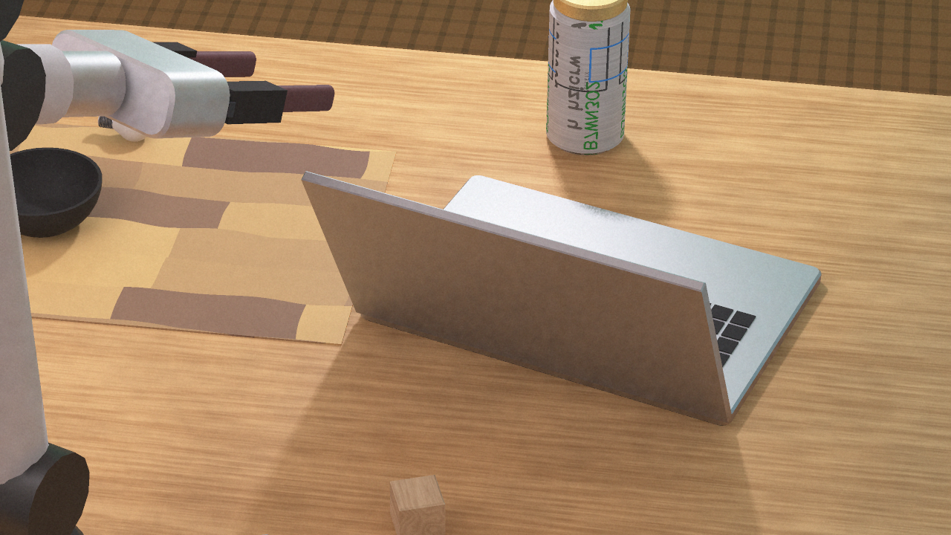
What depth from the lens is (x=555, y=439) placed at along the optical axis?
2.046m

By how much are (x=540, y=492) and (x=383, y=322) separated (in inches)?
9.19

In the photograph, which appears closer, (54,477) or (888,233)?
(54,477)

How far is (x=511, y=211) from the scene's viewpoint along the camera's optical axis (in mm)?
2270

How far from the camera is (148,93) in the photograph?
187.9cm

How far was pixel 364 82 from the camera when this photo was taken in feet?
8.056

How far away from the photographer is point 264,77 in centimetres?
246.0

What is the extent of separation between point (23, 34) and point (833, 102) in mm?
747

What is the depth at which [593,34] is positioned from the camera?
2.283 meters

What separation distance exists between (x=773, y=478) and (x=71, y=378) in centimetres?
54.5

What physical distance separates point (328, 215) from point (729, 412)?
1.100 feet

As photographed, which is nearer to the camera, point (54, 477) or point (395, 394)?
point (54, 477)

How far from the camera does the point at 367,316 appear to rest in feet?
7.085

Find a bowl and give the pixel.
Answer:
(53,189)

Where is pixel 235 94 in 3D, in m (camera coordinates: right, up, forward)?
(-0.169, 0.122, 1.918)

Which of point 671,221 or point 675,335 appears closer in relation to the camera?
point 675,335

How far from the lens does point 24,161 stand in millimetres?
2284

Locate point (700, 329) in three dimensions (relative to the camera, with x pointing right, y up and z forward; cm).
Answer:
(16.0, -4.4, 193.9)
